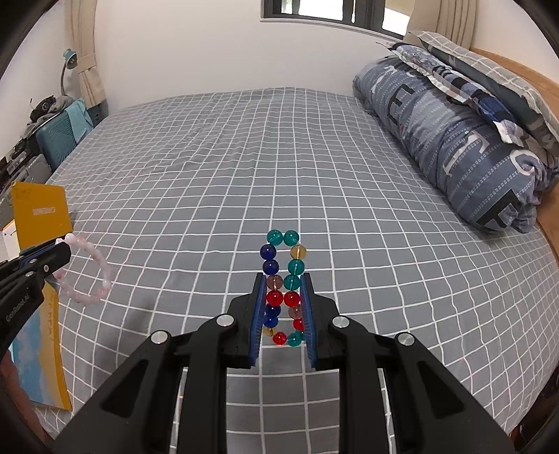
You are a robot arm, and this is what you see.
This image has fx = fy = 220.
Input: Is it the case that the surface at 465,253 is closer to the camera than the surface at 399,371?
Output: No.
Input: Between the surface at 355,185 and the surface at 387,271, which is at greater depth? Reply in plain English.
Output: Of the surface at 355,185 and the surface at 387,271, the one sitting further away is the surface at 355,185.
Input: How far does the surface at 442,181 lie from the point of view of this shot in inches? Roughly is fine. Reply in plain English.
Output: From the lens, the surface at 442,181 is about 18 inches away.
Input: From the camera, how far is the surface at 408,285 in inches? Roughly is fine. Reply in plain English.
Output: Seen from the camera, the surface at 408,285 lies at a depth of 11 inches.
